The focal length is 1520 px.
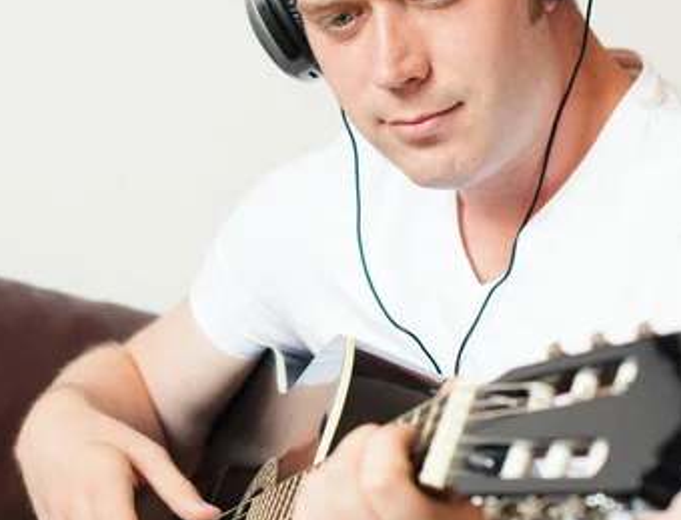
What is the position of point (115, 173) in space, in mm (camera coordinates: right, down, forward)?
(-279, -108, 1873)

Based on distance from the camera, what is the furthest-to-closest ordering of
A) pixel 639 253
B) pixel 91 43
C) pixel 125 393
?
1. pixel 91 43
2. pixel 125 393
3. pixel 639 253

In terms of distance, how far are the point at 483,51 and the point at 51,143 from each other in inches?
32.8

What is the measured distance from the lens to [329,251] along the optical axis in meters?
1.46

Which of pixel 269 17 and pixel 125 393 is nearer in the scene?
pixel 269 17

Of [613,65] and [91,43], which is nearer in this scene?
[613,65]

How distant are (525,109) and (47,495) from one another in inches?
23.0

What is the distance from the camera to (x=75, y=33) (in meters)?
1.84

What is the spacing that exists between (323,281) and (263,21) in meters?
0.28

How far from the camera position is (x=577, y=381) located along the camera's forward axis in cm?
71

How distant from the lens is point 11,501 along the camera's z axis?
1.55 meters

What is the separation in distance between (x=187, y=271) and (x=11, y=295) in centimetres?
34

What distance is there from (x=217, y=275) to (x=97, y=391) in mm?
172

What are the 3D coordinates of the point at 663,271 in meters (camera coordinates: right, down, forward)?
(0.24, 0.01, 1.14)

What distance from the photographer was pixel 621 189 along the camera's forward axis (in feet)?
3.98

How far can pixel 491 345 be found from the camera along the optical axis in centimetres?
127

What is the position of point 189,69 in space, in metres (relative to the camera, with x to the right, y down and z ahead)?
(-0.19, -0.24, 1.88)

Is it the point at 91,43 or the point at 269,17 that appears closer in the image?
the point at 269,17

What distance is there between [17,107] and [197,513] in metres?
0.72

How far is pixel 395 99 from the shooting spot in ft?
3.85

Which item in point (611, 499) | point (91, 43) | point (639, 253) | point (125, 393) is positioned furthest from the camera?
point (91, 43)

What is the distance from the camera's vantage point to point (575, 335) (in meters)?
1.20

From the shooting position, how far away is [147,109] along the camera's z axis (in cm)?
187
